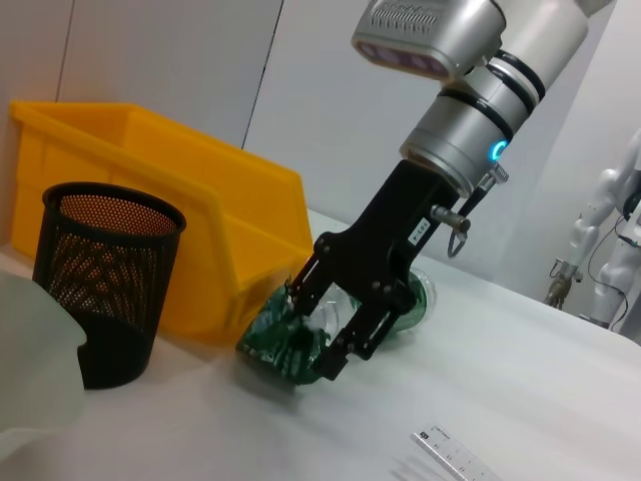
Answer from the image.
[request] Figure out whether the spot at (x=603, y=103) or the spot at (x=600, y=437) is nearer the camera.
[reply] The spot at (x=600, y=437)
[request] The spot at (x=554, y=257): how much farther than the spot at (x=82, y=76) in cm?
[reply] 196.2 cm
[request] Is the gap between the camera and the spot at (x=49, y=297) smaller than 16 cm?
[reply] No
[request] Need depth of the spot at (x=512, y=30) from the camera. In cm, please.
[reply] 35.9 cm
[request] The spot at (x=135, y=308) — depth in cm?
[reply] 37.4 cm
